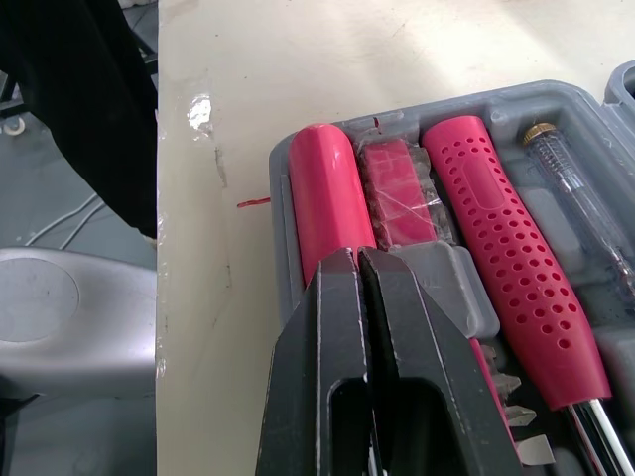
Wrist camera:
How far is the dotted pink grip seen at <516, 268> from where the picture was taken?
around 11.0 centimetres
the camera and the smooth pink handle seen at <326, 199> less than 20 centimetres apart?
yep
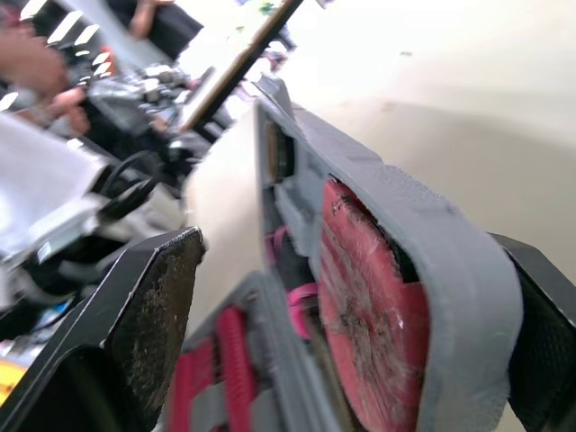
How far is point <332, 334> from where the picture was taken?
around 12.4 centimetres
the camera and point <193, 368> less than 61 centimetres apart?
yep
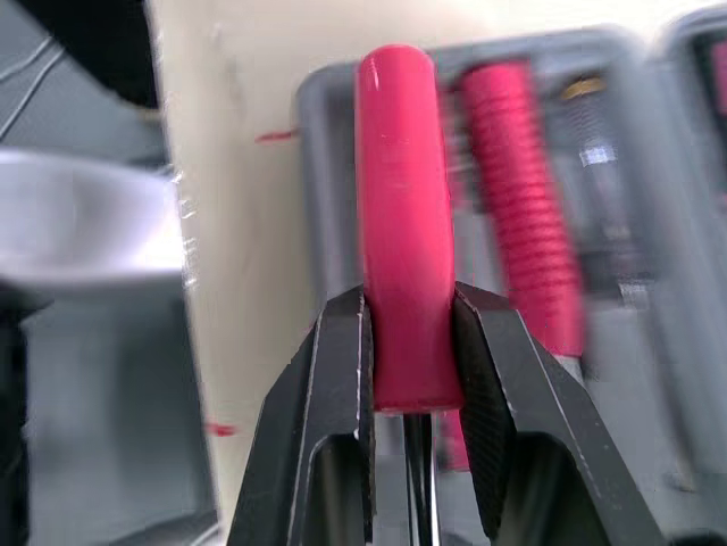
How far is the smooth pink tool handle seen at <399, 172> from where the picture was taken?
around 9.3 centimetres
the camera and point <110, 356> less than 100 centimetres apart?
yep
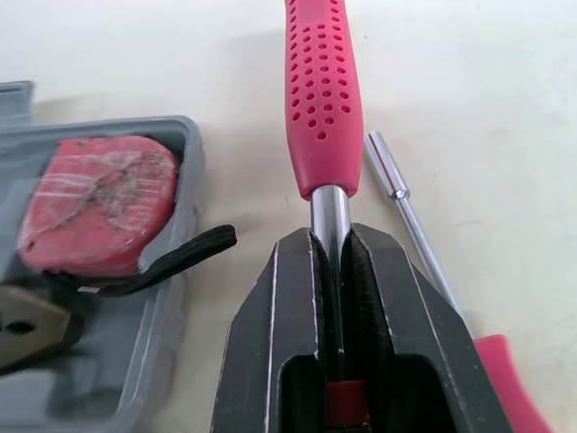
How far is the hammer seen at <322, 89> from where the picture was taken?
around 10.5 centimetres
the camera and point <85, 275> less than 21 centimetres apart?
yep
